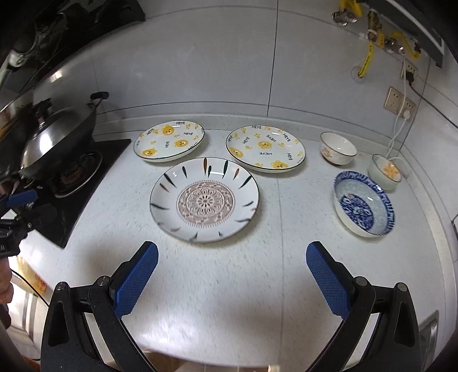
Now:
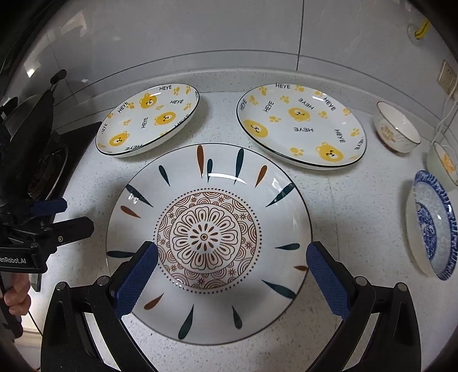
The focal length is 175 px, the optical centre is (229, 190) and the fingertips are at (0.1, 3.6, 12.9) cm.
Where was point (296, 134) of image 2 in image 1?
[260, 156]
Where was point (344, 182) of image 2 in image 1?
[288, 181]
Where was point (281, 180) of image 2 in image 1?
[246, 174]
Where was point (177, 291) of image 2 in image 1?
[189, 225]
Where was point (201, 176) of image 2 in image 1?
[204, 173]
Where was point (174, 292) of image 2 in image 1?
[187, 225]
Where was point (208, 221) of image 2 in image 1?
[208, 194]
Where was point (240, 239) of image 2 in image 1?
[224, 202]
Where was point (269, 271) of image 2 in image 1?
[238, 215]
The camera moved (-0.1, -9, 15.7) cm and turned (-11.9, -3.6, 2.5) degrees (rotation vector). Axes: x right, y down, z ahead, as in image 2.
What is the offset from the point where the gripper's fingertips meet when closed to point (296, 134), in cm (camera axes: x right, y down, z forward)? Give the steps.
In image 1: (260, 156)
Lens distortion: too large to triangulate
Depth by eye ≈ 22.8 cm
Right of the camera ≈ 9.5 cm
Down from the camera ≈ -8.0 cm
Offset = (right, down, depth) − fingertips = (9.5, -8.0, 22.8) − (0.1, 3.6, 12.9) = (9.4, -11.6, 9.9) cm
If I closed now, would that point be between the fingertips? no
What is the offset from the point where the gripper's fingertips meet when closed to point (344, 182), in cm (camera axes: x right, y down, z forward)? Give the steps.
In image 1: (288, 181)
Lens distortion: too large to triangulate
Depth by eye ≈ 19.2 cm
Right of the camera ≈ 15.0 cm
Down from the camera ≈ -1.1 cm
Offset = (right, down, depth) − fingertips = (15.0, -1.1, 19.2) − (0.1, 3.6, 12.9) = (14.9, -4.7, 6.3) cm
If I closed now, would that point be between the fingertips? no
